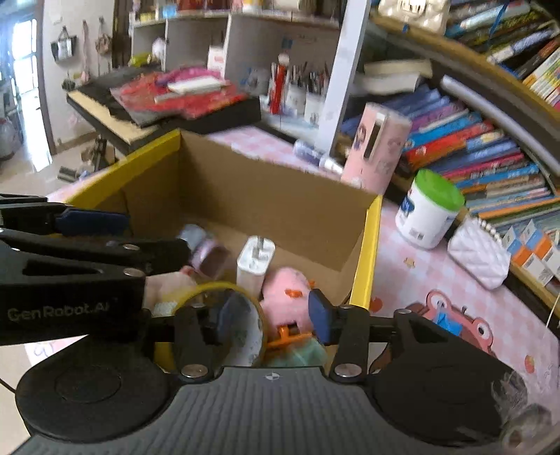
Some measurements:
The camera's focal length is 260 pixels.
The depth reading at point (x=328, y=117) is 47.9 centimetres.
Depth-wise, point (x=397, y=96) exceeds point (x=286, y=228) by 14.0 centimetres.
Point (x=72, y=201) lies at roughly 17.2 centimetres from the camera.
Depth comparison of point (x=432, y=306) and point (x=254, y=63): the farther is point (x=254, y=63).
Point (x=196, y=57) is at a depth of 92.0 centimetres.
